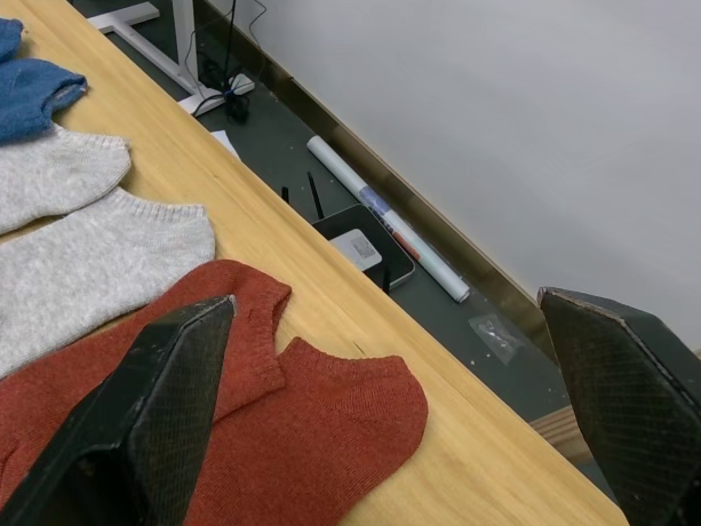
For pixel [4, 234] and pixel [358, 151], which is farther from the camera?
Answer:
pixel [358, 151]
For pixel [461, 241] and the red socks at [271, 421], which is farther from the camera?
Answer:
pixel [461, 241]
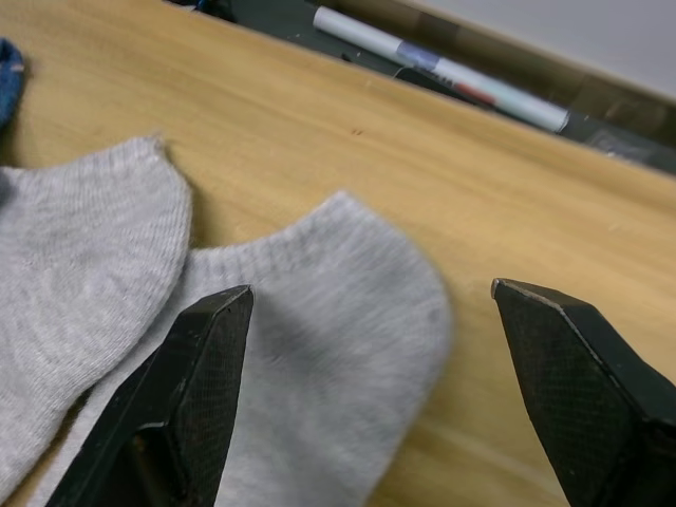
For the grey sock at [318, 349] and pixel [542, 311], which is farther from the camera?
Answer:
grey sock at [318, 349]
For pixel [75, 40] and pixel [621, 343], which is farther from the camera?
Answer:
pixel [75, 40]
